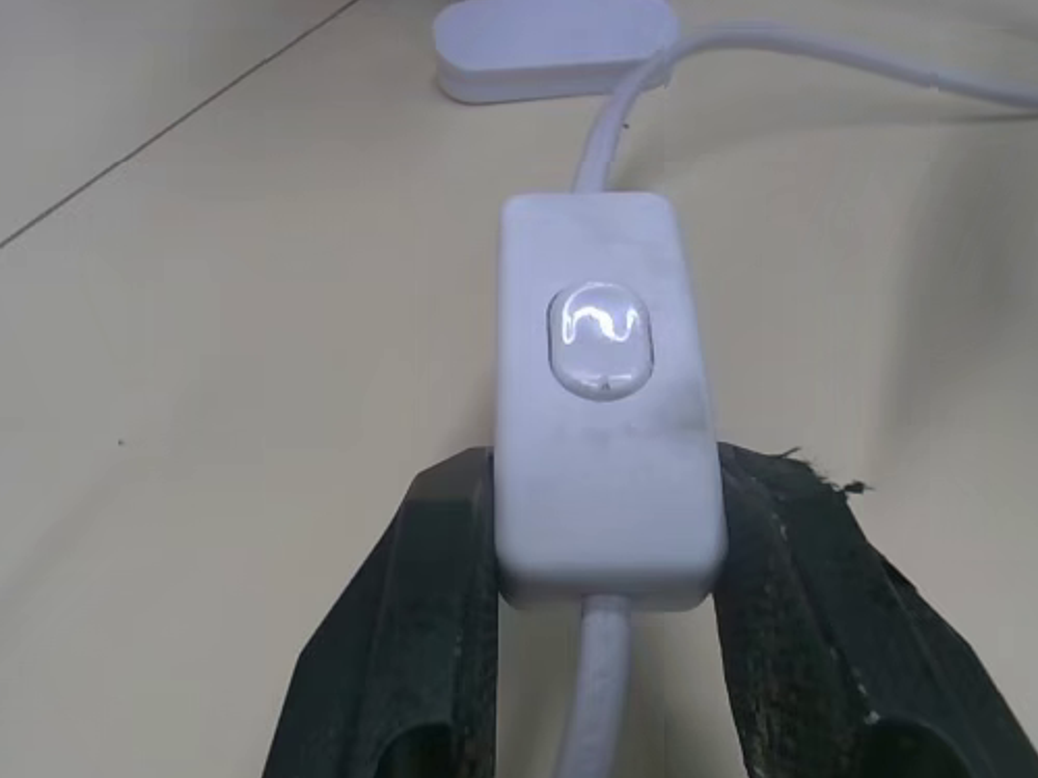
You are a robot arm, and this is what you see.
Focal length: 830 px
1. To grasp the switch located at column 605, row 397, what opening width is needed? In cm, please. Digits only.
2
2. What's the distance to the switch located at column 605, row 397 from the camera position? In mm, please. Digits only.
86
